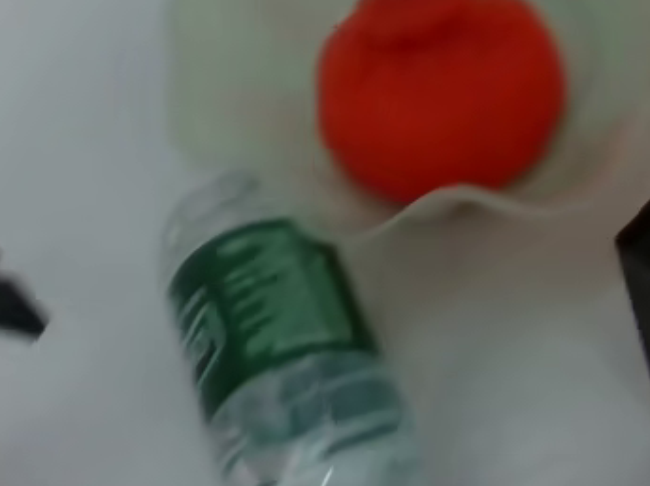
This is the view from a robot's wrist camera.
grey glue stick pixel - not in this picture
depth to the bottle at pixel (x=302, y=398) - 32 centimetres
